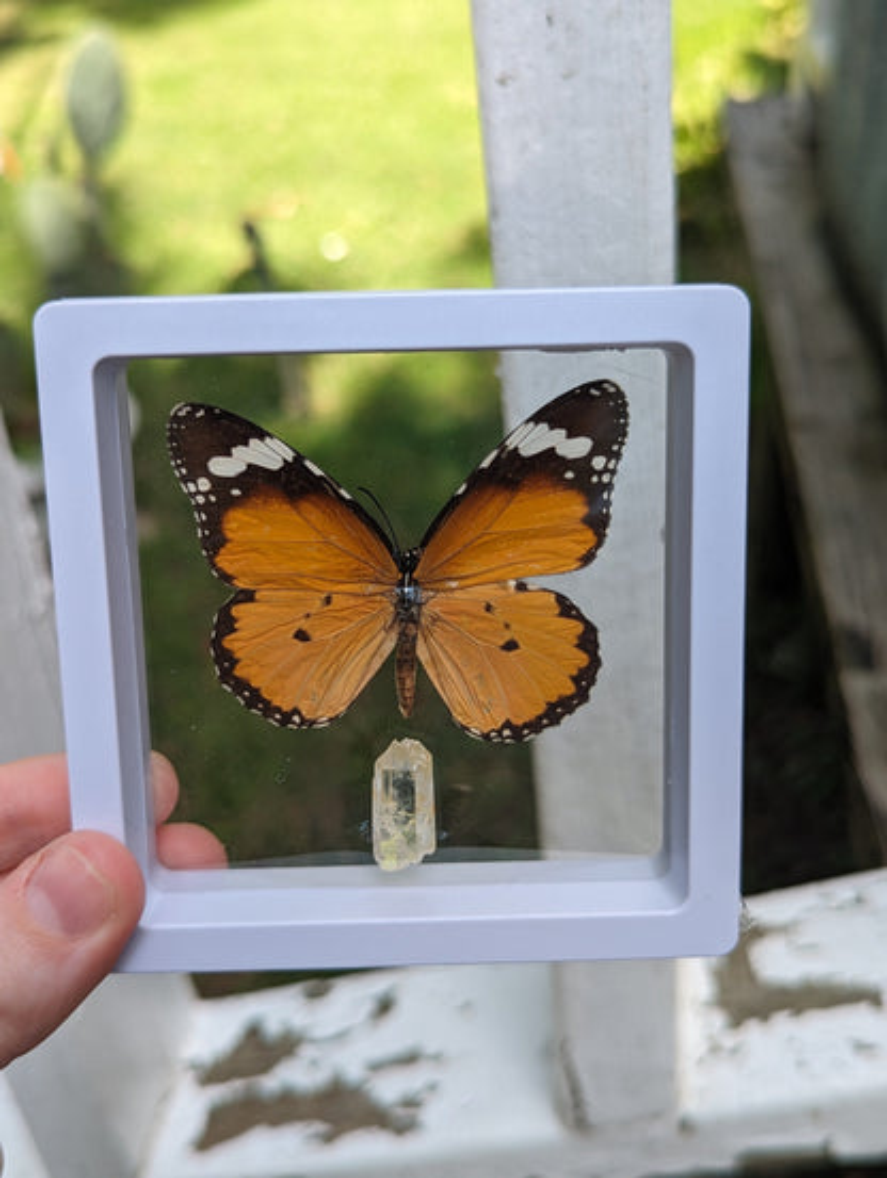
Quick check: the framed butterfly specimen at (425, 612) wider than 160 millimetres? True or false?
false
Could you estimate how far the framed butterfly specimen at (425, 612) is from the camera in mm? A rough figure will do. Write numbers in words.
three hundred four millimetres
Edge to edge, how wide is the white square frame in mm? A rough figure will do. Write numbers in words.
one hundred thirty-one millimetres
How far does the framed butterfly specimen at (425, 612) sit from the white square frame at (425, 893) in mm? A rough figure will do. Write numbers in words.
forty-five millimetres
